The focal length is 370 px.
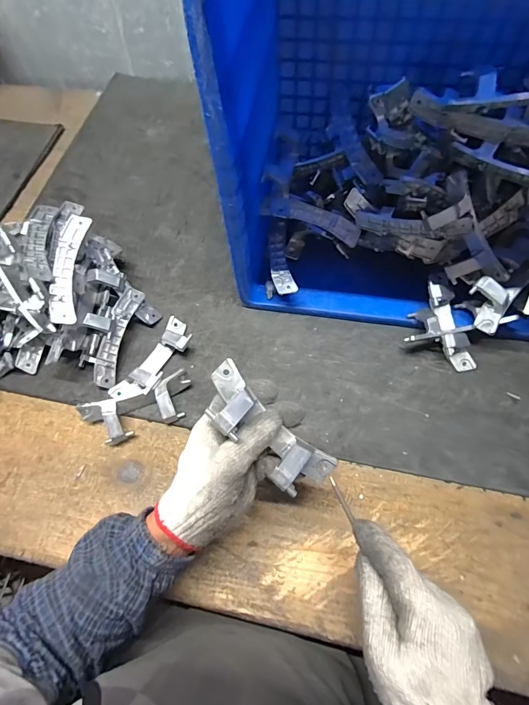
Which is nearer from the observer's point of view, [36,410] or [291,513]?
[291,513]

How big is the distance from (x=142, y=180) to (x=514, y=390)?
756 mm

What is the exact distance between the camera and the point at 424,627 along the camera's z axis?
0.270 m

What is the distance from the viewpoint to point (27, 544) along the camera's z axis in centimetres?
46.8

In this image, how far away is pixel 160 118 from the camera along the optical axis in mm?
844

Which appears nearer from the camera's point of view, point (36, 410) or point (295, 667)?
point (295, 667)

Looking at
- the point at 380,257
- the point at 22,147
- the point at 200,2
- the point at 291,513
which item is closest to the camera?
the point at 200,2

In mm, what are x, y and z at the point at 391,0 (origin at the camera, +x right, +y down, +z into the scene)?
(158, -437, 463)

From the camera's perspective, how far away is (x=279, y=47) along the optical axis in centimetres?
53.1

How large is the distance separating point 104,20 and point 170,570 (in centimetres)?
106.8

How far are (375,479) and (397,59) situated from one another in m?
0.567

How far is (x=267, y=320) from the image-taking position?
599mm

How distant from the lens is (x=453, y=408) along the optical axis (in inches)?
20.54

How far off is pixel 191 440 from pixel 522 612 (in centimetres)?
40.6

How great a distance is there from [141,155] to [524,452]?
0.863 m

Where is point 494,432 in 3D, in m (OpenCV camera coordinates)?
(0.310, 0.108, 0.504)

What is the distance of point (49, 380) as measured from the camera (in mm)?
559

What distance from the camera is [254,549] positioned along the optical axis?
1.475 ft

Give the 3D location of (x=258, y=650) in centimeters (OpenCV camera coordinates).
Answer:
(-0.6, 29.5, 37.0)

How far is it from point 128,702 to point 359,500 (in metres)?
0.304

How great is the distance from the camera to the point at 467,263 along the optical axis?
492 mm

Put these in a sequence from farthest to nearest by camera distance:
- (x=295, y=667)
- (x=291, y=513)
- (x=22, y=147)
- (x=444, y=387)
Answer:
(x=22, y=147) → (x=444, y=387) → (x=291, y=513) → (x=295, y=667)

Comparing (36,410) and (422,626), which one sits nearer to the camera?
(422,626)
